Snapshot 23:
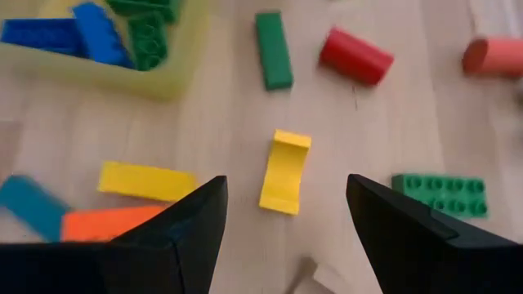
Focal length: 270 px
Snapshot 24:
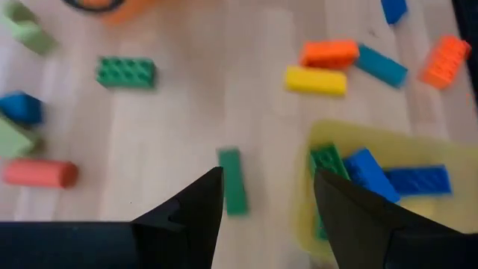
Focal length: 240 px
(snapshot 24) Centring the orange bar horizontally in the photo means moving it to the right.
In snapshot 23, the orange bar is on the right.
